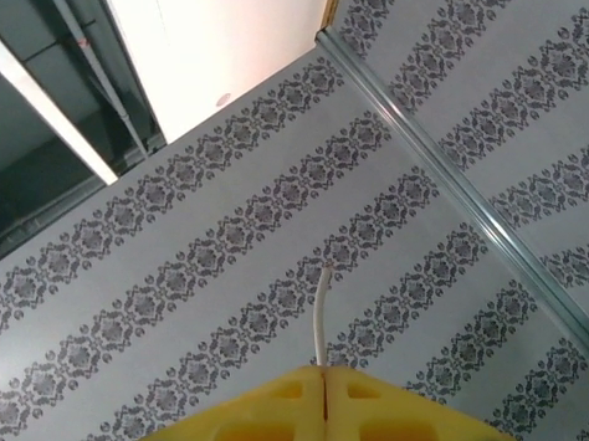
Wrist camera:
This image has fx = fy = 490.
Prompt: 11 inches: is the spot at [506, 111] farther than that from the camera?
Response: Yes

Prompt: Please compare the spot at [380, 173] and the spot at [167, 78] and say which is nearer to the camera.
Response: spot at [380, 173]

Prompt: Assess if the spot at [70, 429] is at a larger distance from the camera than the spot at [466, 290].
Response: No

